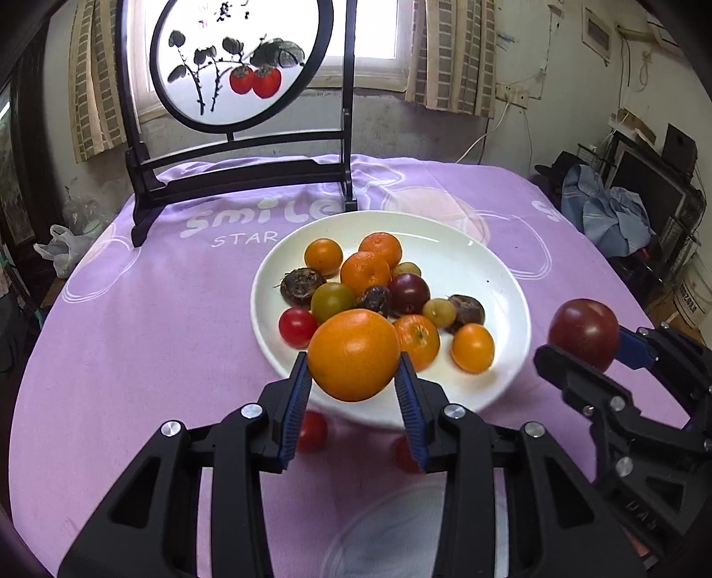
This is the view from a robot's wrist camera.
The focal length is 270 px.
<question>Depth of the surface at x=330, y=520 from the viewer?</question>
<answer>5.2 inches</answer>
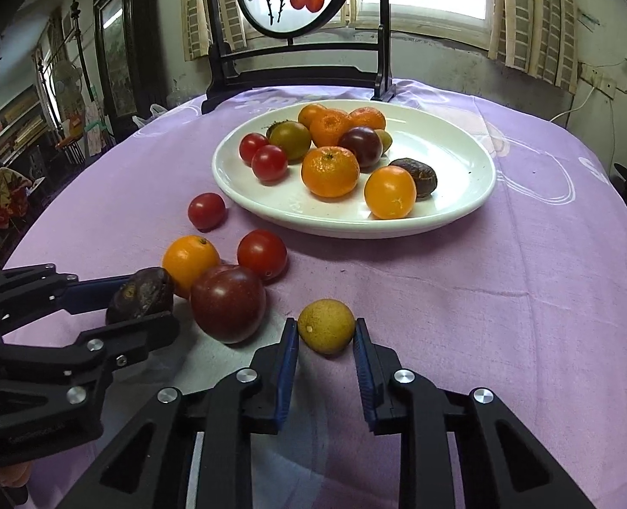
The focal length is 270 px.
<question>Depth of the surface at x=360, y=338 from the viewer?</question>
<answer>4.0 inches</answer>
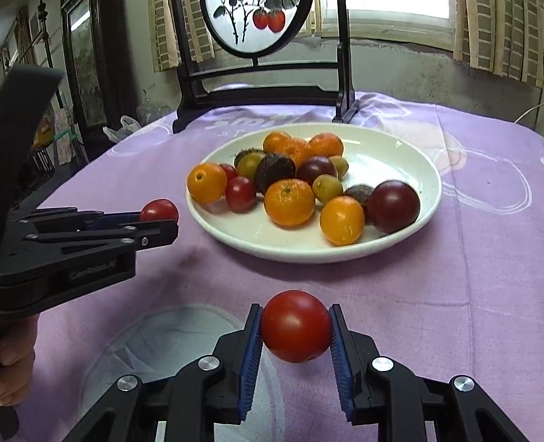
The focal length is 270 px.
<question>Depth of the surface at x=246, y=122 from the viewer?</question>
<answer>19.1 inches</answer>
